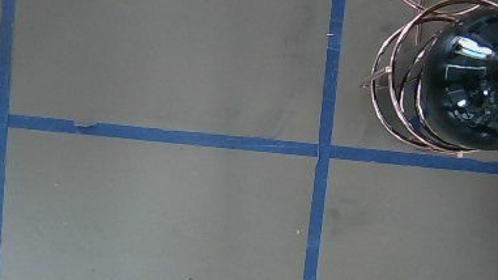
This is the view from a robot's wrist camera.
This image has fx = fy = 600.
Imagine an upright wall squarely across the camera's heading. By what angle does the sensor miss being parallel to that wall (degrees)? 87°
